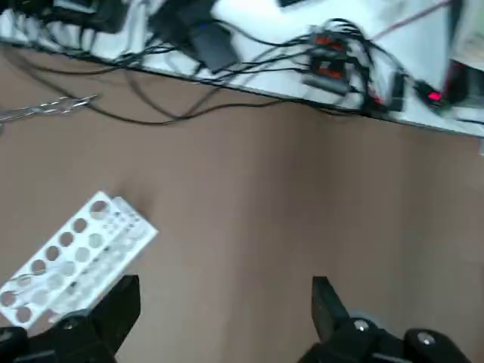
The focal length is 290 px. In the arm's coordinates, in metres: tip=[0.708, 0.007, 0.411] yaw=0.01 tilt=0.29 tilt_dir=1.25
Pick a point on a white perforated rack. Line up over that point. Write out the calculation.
White perforated rack: pixel (85, 257)
Where the gripper would land: (221, 243)
Gap right in the image ≈ -0.206 m
Gap up in the image ≈ -0.016 m
Image right, in the arm's axes = (cos(yaw), sin(yaw)) = (cos(0.01), sin(0.01)) = (1.000, 0.010)
Image up, in the arm's axes = (-sin(yaw), cos(yaw)) = (-0.010, 1.000)
Move = gap right × image right + gap up × image up = -0.206 × (1.000, 0.010) + (-0.016) × (-0.010, 1.000) = (-0.206, -0.018) m
Goal = tip + move = (0.708, 0.007) + (-0.206, -0.018) = (0.502, -0.011) m
Length of the move = √((-0.206)² + (-0.018)²) = 0.207 m
Lined up before the move (within 0.02 m)? 0.207 ≥ 0.02, so no
